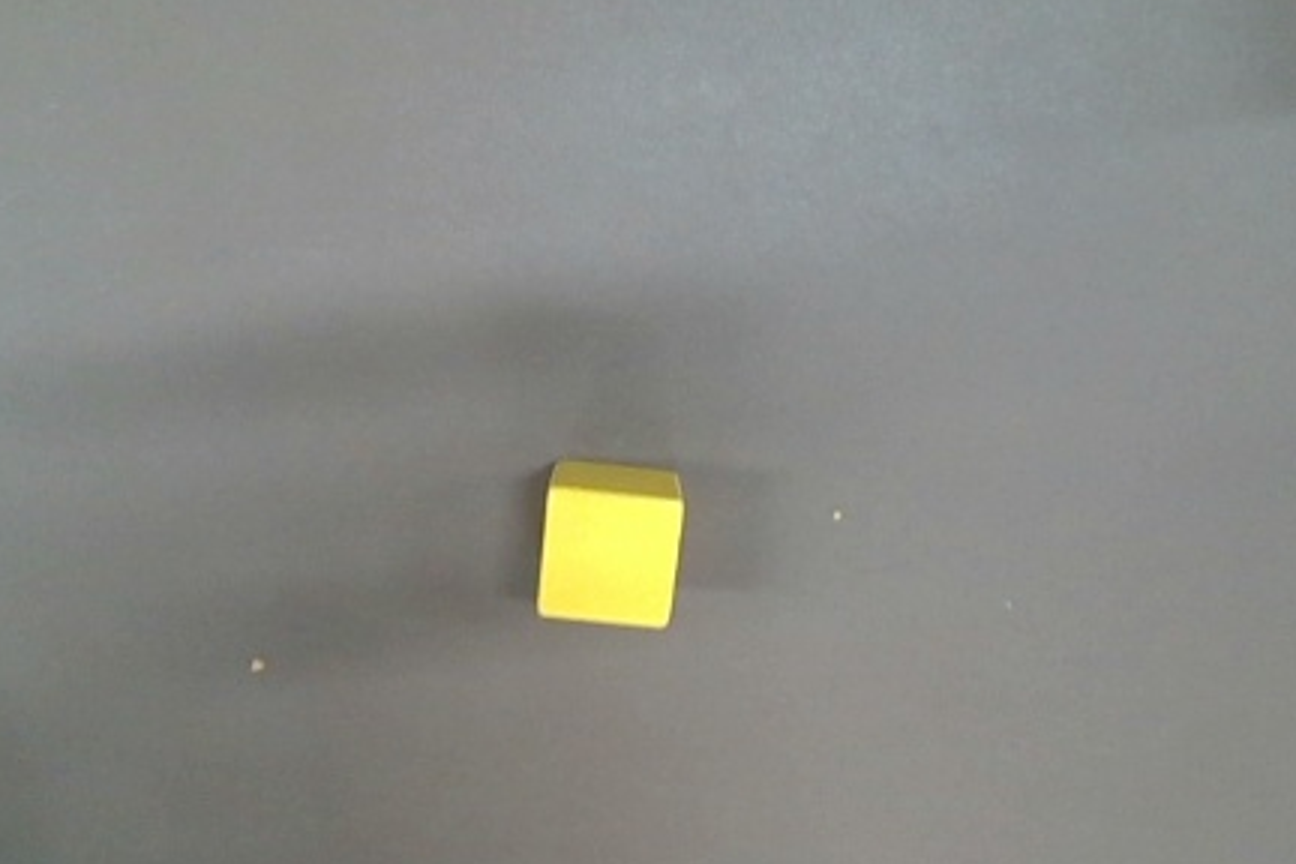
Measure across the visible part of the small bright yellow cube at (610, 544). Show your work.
Actual span ≈ 4.9 cm
Edge pixels: (543, 537), (677, 551)
Apparent span = sqrt((677 - 543)^2 + (551 - 537)^2) = 135 px
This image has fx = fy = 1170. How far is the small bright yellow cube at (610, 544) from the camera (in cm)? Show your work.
Distance = focal length * actual span / apparent span = 1170 * 4.9 / 135 = 42.5 cm
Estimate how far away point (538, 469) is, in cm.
46.4
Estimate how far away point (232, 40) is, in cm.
41.9
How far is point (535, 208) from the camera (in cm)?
43.7
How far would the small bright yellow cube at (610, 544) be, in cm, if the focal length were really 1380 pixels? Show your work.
Distance = focal length * actual span / apparent span = 1380 * 4.9 / 135 = 50.1 cm
